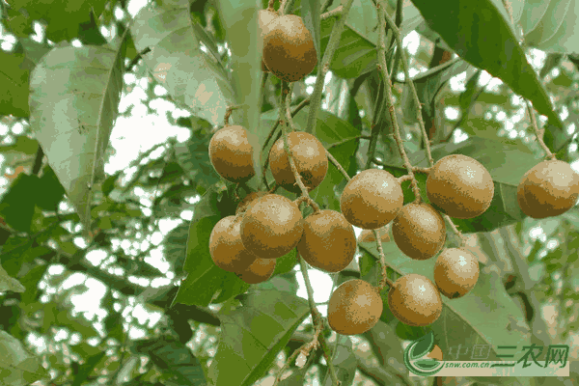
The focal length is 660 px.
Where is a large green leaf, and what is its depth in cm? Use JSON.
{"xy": [75, 116], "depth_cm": 25.7}
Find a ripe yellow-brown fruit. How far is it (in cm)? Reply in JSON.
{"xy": [459, 186], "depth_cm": 24.0}
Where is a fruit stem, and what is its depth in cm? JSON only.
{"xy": [288, 145], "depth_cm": 21.7}
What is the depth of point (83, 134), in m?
0.253
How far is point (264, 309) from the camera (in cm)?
31.0
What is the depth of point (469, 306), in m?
0.348
